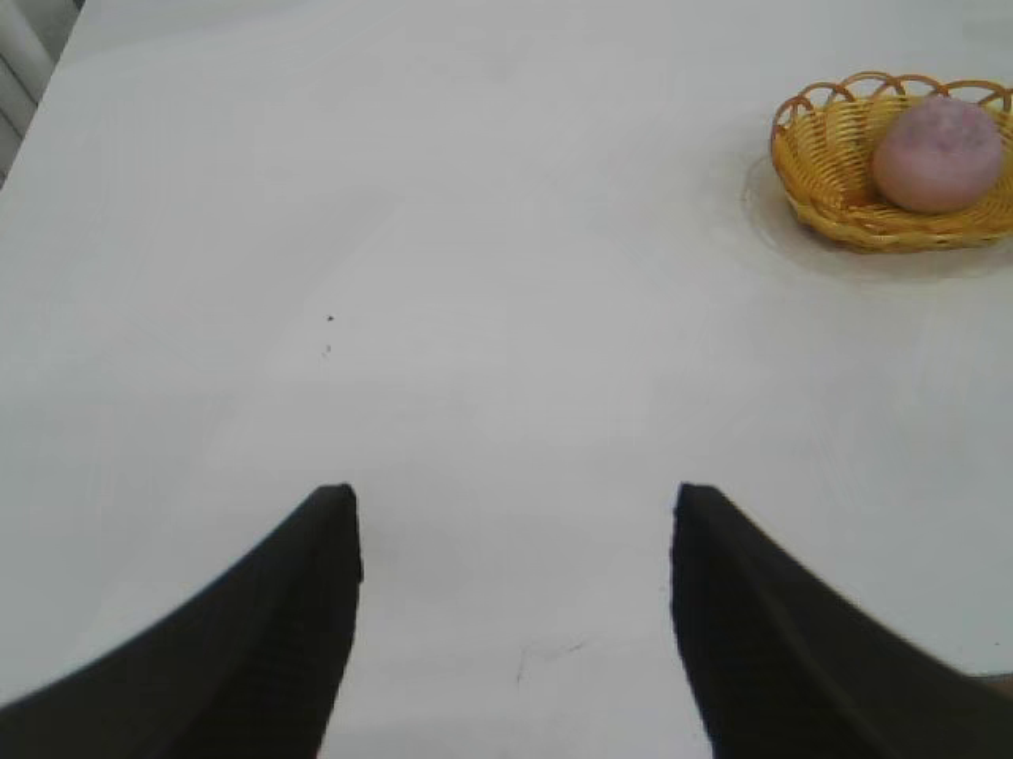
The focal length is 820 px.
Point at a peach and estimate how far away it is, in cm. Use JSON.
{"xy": [937, 154], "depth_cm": 40.3}
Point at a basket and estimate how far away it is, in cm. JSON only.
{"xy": [823, 196], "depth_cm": 42.3}
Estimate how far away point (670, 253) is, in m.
0.425
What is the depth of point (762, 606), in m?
0.087
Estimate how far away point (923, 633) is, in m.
0.306
